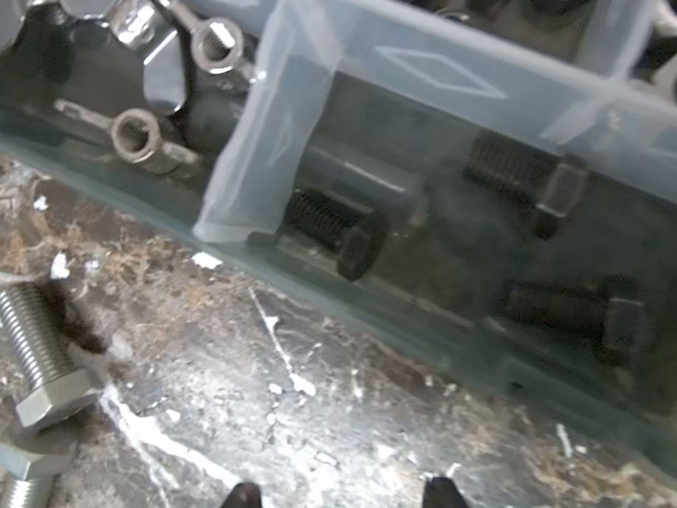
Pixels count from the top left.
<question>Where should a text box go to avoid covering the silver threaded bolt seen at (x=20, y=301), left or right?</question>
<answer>right</answer>
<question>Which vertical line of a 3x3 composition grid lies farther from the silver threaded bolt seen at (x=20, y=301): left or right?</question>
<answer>right</answer>
